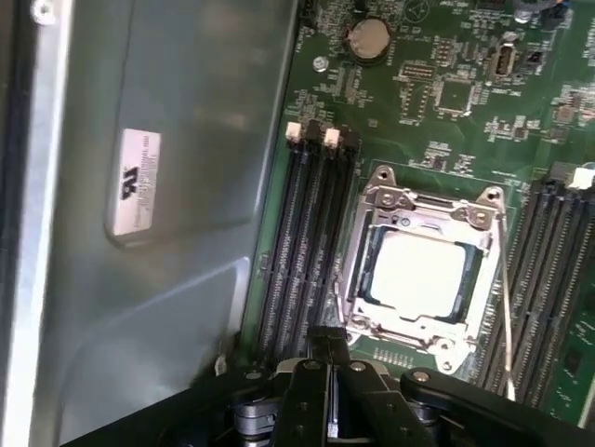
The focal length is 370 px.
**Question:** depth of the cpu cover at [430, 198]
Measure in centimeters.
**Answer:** 18.7

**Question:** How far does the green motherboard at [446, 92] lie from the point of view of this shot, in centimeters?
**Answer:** 18.5

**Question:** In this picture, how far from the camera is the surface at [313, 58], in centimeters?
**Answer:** 19.9

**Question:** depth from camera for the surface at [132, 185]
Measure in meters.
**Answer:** 0.105

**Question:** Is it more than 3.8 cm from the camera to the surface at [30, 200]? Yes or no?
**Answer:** yes

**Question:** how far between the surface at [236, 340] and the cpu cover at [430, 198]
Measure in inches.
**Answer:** 5.5

